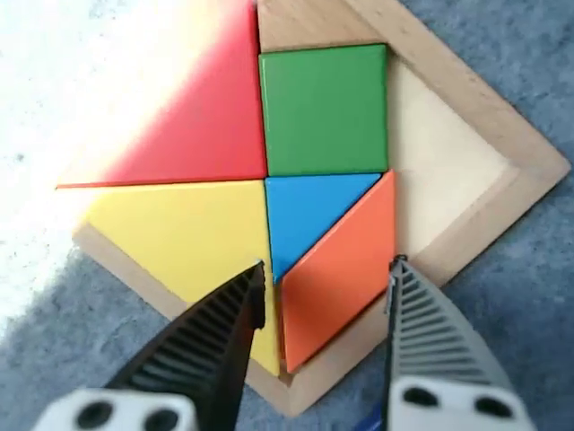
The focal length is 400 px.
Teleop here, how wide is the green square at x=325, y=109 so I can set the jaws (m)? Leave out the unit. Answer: 0.035
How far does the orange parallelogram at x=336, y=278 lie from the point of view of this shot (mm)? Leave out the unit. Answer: 127
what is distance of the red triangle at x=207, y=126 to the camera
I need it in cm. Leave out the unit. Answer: 12.3
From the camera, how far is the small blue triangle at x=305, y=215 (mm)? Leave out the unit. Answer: 124
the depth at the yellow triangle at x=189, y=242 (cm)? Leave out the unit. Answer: 13.3
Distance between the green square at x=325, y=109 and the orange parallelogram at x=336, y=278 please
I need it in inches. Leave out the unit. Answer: 2.0
